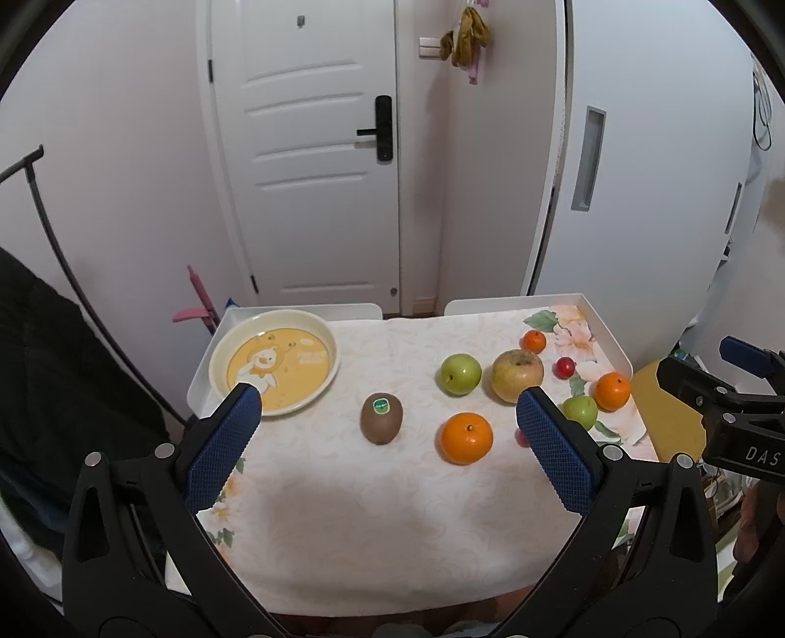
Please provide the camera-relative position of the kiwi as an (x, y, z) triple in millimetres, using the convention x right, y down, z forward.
(-10, 133, 324)
